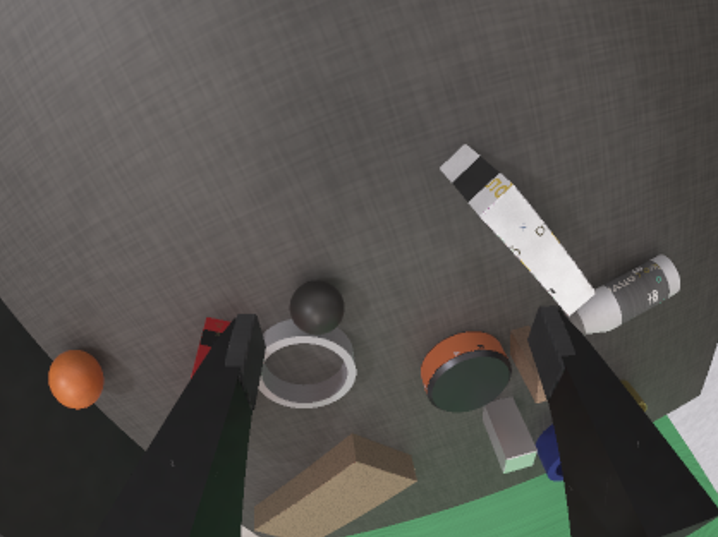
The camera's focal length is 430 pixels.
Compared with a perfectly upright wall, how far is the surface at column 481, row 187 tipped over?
0°
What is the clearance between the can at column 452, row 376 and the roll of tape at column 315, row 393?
2.6 inches
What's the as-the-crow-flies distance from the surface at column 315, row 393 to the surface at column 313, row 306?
4.9 inches
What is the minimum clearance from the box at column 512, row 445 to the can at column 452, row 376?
1.6 inches
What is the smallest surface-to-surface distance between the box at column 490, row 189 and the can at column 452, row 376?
3.2 inches
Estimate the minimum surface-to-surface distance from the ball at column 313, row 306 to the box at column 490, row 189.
4.6 inches
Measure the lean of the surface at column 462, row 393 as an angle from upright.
90°
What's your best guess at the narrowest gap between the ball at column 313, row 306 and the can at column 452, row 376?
4.1 inches
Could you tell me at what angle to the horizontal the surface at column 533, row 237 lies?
0°
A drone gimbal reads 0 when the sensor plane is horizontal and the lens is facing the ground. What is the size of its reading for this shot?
32°
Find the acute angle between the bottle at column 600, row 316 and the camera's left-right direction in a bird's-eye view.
25°
